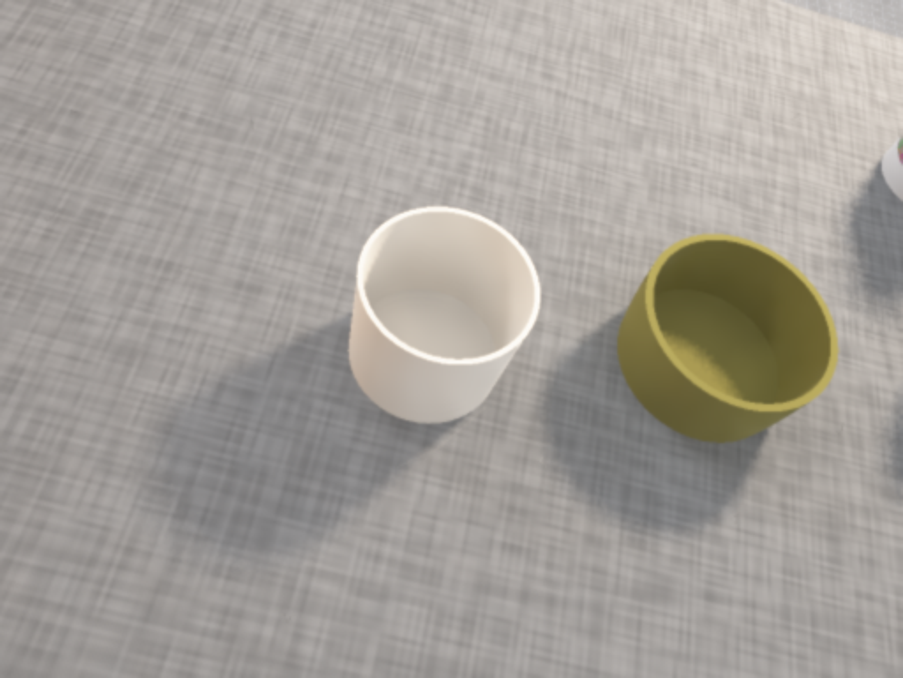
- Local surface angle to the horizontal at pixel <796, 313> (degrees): 87 degrees
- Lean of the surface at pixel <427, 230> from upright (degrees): 2 degrees
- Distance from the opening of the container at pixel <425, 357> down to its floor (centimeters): 5.8 centimetres
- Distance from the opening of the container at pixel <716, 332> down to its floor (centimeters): 4.0 centimetres
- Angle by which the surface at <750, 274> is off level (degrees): 86 degrees
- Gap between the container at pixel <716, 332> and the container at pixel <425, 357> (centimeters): 5.6 centimetres
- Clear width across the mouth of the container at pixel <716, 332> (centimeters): 8.6 centimetres
